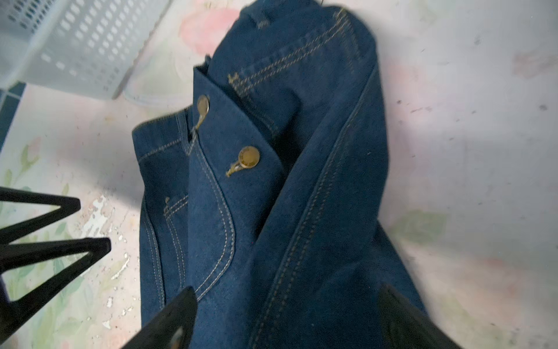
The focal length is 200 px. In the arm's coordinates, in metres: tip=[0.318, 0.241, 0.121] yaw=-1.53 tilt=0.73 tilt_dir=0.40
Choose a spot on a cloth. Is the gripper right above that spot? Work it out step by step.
Cloth: at (274, 239)
Where the gripper would land: (295, 278)
Error right in the image ≈ -0.012 m
Error up in the image ≈ 0.022 m
Image right, in the arm's axes = (cos(yaw), sin(yaw)) = (cos(-1.53), sin(-1.53)) = (0.041, -0.999)
Image up, in the arm's axes = (-sin(yaw), cos(yaw)) = (0.999, 0.041)
Move = error right × image right + error up × image up = -0.012 × (0.041, -0.999) + 0.022 × (0.999, 0.041) = (0.021, 0.013) m
Target = tip + move = (0.318, 0.241) + (0.021, 0.013) = (0.339, 0.254) m
Length of the move = √(0.021² + 0.013²) = 0.025 m
Lined up (within 0.02 m)? 0.025 ≥ 0.02, so no
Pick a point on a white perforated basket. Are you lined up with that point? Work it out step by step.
White perforated basket: at (72, 44)
Where the gripper would land: (295, 278)
Error right in the image ≈ -0.279 m
Error up in the image ≈ 0.239 m
Image right, in the arm's axes = (cos(yaw), sin(yaw)) = (cos(-1.53), sin(-1.53)) = (0.041, -0.999)
Image up, in the arm's axes = (-sin(yaw), cos(yaw)) = (0.999, 0.041)
Move = error right × image right + error up × image up = -0.279 × (0.041, -0.999) + 0.239 × (0.999, 0.041) = (0.227, 0.289) m
Target = tip + move = (0.318, 0.241) + (0.227, 0.289) = (0.545, 0.530) m
Length of the move = √(0.227² + 0.289²) = 0.367 m
Lined up (within 0.02 m)? 0.367 ≥ 0.02, so no
